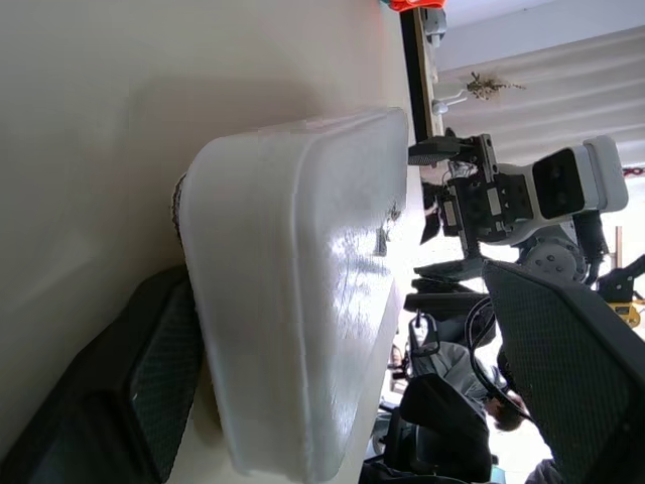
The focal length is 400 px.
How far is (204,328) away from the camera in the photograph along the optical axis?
0.073 metres

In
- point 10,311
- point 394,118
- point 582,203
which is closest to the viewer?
point 10,311

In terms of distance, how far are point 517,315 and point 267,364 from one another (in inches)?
2.12

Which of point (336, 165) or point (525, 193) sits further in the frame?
point (525, 193)

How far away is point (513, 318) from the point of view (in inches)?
3.43

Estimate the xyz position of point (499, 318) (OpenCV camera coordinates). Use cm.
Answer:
(4.3, 1.8, 9.6)

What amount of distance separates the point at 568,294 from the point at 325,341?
0.145 feet

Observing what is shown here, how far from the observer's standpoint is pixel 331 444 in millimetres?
80

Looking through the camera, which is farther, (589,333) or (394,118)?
(394,118)

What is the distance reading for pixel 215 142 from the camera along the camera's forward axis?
0.233 feet

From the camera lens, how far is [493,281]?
10.1 cm

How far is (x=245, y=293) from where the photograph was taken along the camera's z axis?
0.067 metres

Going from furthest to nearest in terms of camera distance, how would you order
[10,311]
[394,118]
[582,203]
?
1. [582,203]
2. [394,118]
3. [10,311]

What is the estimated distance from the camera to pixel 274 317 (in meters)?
0.067

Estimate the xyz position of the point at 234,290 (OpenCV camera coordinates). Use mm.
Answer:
(-15, 8, 67)

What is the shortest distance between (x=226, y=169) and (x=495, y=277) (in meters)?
0.071

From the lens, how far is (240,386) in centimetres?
7.5

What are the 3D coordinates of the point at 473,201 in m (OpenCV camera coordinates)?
(0.113, -0.032, 0.297)

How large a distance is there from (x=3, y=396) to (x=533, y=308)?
3.60 inches

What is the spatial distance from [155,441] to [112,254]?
3.5 cm

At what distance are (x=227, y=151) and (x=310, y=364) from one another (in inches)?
1.58

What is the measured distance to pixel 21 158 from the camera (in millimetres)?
62

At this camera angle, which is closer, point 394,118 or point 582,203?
point 394,118
